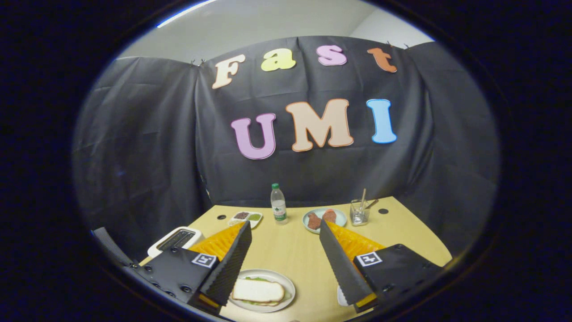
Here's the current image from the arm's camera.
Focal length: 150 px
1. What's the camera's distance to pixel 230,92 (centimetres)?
83.3 cm.
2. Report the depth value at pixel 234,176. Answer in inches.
37.3 in.
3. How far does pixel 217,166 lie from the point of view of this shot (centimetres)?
93.5 cm.
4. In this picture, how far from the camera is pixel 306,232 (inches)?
23.0 in.
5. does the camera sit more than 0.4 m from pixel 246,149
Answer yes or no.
Yes.
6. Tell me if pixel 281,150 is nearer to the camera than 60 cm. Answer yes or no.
No.
